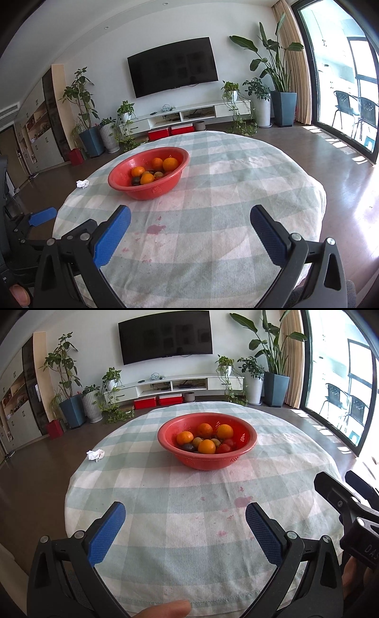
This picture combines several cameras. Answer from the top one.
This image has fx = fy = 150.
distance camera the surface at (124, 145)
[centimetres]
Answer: roughly 235.3 cm
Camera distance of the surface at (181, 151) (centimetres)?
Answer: roughly 35.3 cm
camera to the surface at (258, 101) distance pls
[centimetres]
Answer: roughly 174.6 cm
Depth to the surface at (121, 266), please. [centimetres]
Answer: roughly 16.1 cm
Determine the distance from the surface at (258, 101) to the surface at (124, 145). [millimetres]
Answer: roughly 2273 mm
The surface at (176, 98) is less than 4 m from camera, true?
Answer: yes
